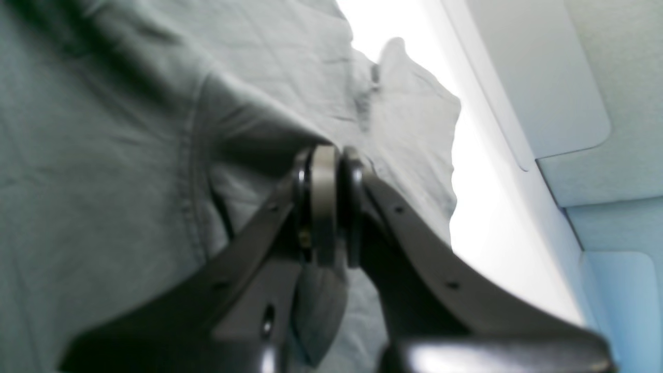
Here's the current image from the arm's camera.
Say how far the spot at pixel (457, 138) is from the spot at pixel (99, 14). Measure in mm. approx. 338 millimeters
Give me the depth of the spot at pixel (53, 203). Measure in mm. approx. 133 millimeters
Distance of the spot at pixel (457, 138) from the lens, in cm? approx. 34.3 centimeters
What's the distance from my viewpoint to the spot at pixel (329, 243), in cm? approx. 9.7 centimeters
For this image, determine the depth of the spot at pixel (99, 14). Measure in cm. approx. 15.0 centimeters
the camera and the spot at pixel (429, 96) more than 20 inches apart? no
